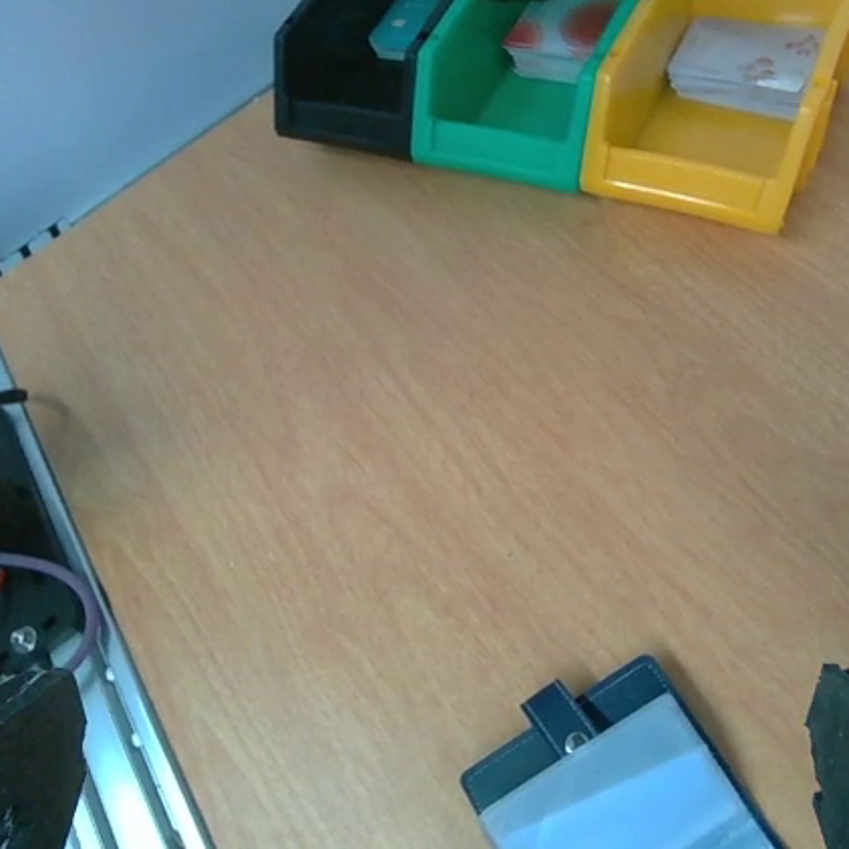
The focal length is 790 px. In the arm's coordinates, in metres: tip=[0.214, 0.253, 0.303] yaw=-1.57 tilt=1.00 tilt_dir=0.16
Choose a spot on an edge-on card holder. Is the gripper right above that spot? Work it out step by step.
Edge-on card holder: at (616, 815)
Spot straight below the gripper: (600, 837)
Offset right in the image ≈ 0.007 m
Offset up in the image ≈ 0.008 m
Image right, in the arm's axes = (cos(yaw), sin(yaw)) = (cos(-1.57), sin(-1.57)) = (0.001, -1.000)
Image up, in the arm's axes = (-sin(yaw), cos(yaw)) = (1.000, 0.001)
Move = offset right × image right + offset up × image up = 0.007 × (0.001, -1.000) + 0.008 × (1.000, 0.001) = (0.008, -0.007) m
Target = tip + move = (0.214, 0.253) + (0.008, -0.007) = (0.222, 0.246) m
Distance to move = √(0.008² + (-0.007)²) = 0.011 m
Lined up (within 0.02 m)? 0.011 < 0.02, so yes
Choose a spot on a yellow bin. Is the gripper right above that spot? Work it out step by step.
Yellow bin: at (634, 157)
Spot straight below the gripper: (600, 837)
Offset right in the image ≈ 0.055 m
Offset up in the image ≈ 0.347 m
Image right, in the arm's axes = (cos(yaw), sin(yaw)) = (cos(-1.57), sin(-1.57)) = (0.001, -1.000)
Image up, in the arm's axes = (-sin(yaw), cos(yaw)) = (1.000, 0.001)
Move = offset right × image right + offset up × image up = 0.055 × (0.001, -1.000) + 0.347 × (1.000, 0.001) = (0.347, -0.055) m
Target = tip + move = (0.214, 0.253) + (0.347, -0.055) = (0.561, 0.198) m
Distance to move = √(0.347² + (-0.055)²) = 0.351 m
Lined up (within 0.02 m)? 0.351 ≥ 0.02, so no
